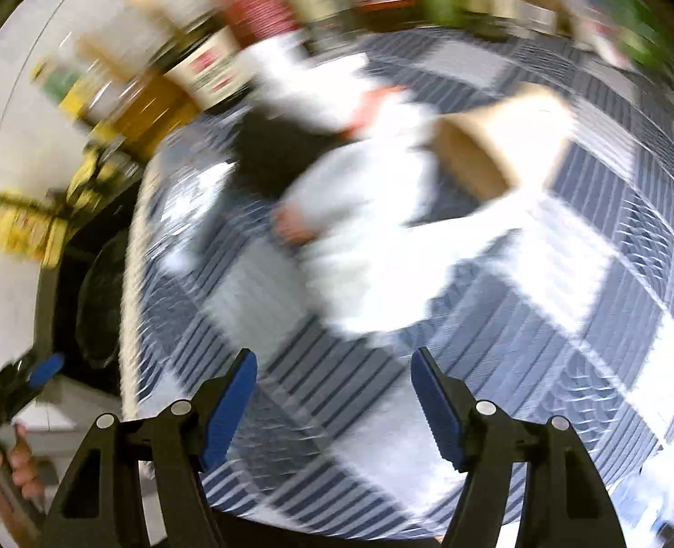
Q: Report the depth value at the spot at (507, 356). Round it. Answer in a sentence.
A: Its depth is about 13 cm.
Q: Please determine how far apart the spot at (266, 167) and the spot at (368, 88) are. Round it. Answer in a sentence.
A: I get 9 cm.
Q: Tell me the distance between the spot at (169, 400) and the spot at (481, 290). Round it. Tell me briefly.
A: Straight line: 26 cm.
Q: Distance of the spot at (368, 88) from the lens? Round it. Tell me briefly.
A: 15 cm.
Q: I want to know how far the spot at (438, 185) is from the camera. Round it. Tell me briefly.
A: Somewhere near 17 cm.
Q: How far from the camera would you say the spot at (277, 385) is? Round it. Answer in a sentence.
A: I'd say 17 cm.
